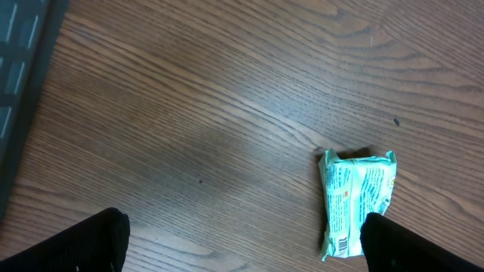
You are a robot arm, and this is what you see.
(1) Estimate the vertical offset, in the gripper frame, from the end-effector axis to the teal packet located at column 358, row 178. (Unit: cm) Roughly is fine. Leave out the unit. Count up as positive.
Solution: -7
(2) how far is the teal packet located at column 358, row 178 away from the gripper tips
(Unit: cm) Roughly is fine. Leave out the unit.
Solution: 18
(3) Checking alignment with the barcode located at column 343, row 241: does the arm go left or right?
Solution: right
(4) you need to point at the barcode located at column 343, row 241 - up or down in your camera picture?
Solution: down
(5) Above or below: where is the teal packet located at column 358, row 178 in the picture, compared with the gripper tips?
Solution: above
